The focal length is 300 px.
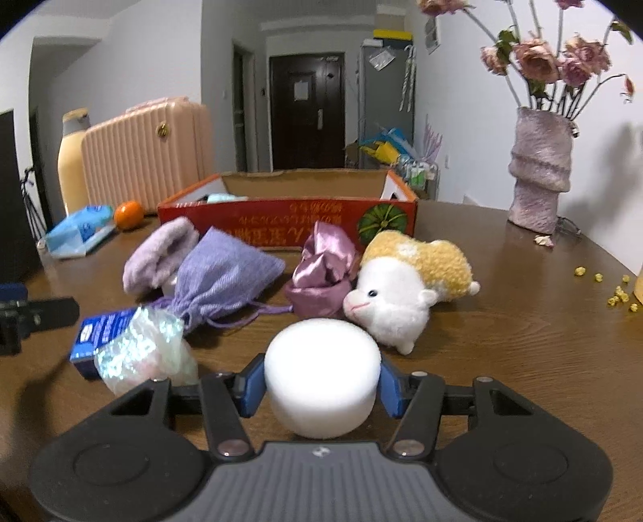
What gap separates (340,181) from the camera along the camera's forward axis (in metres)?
0.53

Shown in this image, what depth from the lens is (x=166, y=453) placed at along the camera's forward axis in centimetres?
4.9

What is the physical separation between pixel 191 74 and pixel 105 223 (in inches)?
102.08

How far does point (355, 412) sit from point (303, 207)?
263mm

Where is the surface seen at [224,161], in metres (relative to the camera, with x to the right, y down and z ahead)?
(-1.087, -1.436, 3.001)

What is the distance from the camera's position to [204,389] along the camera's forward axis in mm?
83

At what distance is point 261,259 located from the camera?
0.29 m

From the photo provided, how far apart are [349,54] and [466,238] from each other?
15.445 feet

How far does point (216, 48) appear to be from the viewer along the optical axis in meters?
2.20

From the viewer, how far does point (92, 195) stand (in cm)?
52.0

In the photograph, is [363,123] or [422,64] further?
[363,123]

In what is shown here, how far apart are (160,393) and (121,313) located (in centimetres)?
18.3

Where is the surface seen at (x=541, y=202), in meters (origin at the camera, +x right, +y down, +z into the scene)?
(0.418, -0.166, 0.440)

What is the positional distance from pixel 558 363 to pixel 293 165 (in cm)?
495.5

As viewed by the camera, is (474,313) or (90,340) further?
(474,313)

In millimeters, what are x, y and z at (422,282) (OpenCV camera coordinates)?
(77, -5, 219)

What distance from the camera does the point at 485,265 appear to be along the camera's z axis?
343 mm

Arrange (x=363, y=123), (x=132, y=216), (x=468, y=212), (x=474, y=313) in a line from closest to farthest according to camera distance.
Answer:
(x=474, y=313)
(x=132, y=216)
(x=468, y=212)
(x=363, y=123)

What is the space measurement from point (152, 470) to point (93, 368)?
20.0 cm

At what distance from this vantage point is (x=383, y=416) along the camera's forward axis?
0.550 feet

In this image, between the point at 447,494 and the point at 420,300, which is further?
the point at 420,300

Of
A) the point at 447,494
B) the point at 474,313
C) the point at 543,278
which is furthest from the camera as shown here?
the point at 543,278

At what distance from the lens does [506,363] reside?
7.84 inches
